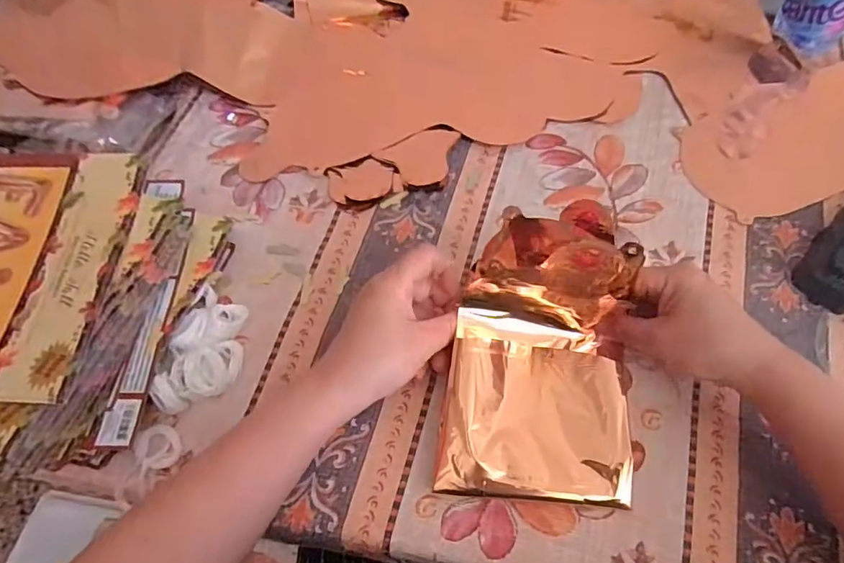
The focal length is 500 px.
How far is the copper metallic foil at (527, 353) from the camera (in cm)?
32.7
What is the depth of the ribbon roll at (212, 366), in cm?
37.3
